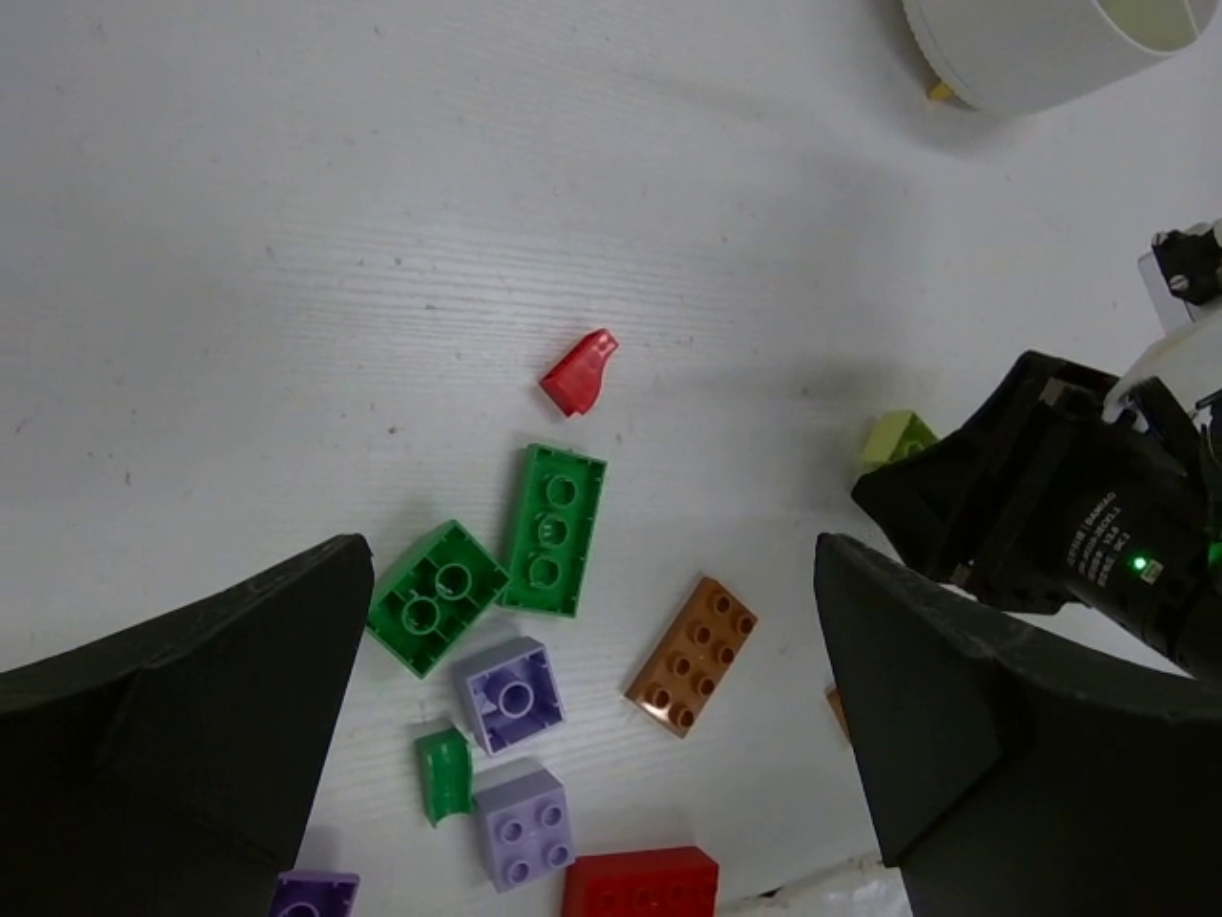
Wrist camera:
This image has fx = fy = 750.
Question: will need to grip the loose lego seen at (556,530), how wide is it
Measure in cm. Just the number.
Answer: 3.4

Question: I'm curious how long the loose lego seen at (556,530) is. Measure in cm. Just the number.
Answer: 6.4

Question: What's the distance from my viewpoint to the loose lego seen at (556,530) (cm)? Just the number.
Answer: 29.7

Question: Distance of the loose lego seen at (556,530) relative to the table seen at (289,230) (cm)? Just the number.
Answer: 14.5

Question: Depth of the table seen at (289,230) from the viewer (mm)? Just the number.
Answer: 258

